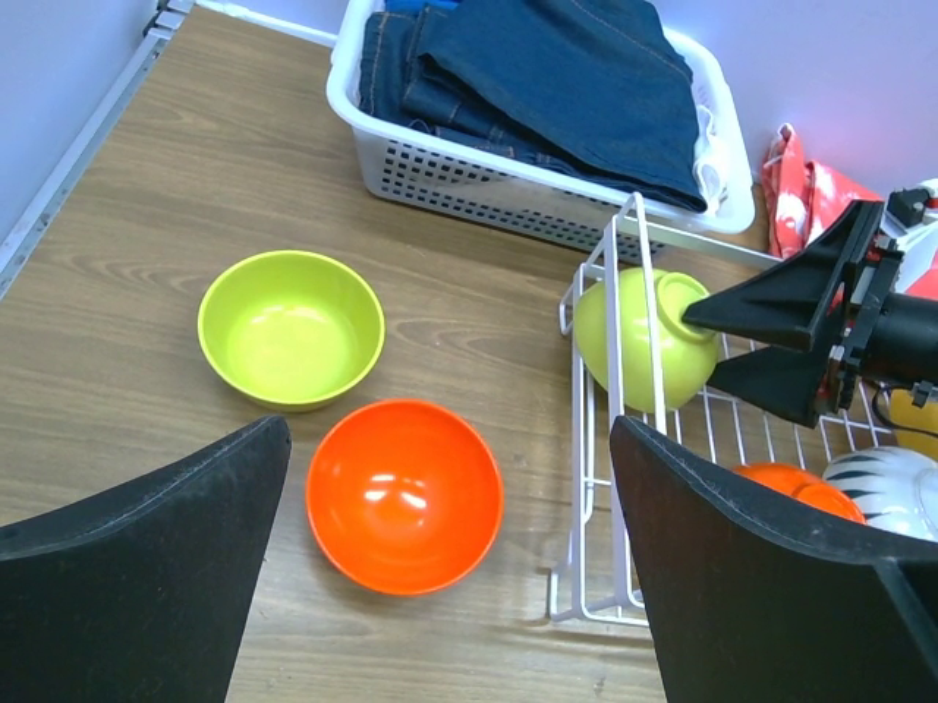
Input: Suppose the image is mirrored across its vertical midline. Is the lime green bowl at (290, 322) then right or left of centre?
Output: right
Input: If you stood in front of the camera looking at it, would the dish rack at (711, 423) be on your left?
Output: yes
